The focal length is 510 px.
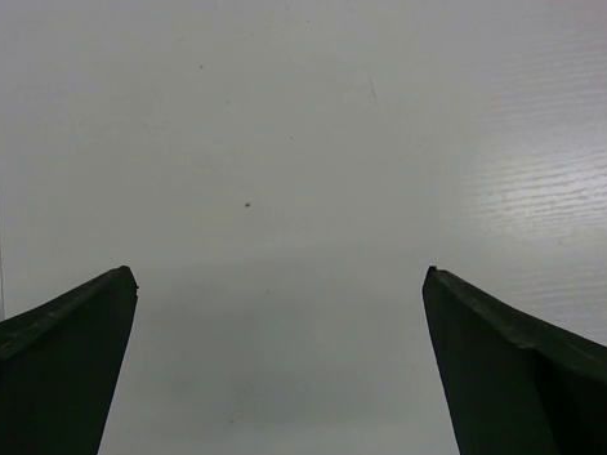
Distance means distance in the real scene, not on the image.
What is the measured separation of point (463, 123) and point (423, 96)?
0.096 feet

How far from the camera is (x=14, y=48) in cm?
37.6

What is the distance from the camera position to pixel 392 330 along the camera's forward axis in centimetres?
30.6

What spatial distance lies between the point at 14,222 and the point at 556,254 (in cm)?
36.9

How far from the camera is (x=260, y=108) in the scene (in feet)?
1.081

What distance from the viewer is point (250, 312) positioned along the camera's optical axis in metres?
0.326

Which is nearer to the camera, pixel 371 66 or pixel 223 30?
pixel 371 66

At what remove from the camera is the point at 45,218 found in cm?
36.5

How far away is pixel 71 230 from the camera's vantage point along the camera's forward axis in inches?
14.14

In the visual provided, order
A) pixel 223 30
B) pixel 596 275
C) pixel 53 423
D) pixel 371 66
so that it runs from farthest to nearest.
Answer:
pixel 223 30 → pixel 371 66 → pixel 596 275 → pixel 53 423

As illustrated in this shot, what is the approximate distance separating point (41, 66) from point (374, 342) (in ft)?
1.020

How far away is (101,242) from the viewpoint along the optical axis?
1.158 feet

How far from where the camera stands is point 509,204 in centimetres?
29.4

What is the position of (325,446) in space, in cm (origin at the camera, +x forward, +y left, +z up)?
(31.3, -1.3, -13.5)

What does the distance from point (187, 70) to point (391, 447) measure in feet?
0.906

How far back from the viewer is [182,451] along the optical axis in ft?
1.095

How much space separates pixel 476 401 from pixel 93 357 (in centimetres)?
8.8

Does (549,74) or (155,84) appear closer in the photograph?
(549,74)

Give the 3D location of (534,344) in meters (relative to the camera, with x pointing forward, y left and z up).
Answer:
(0.086, -0.039, -0.020)

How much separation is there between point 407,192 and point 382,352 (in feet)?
0.321

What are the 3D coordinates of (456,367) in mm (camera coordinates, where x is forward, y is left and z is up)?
(121, -37, -33)

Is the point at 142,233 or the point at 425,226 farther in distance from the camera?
the point at 142,233

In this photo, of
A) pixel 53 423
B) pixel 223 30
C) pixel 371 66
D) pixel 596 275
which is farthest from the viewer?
pixel 223 30
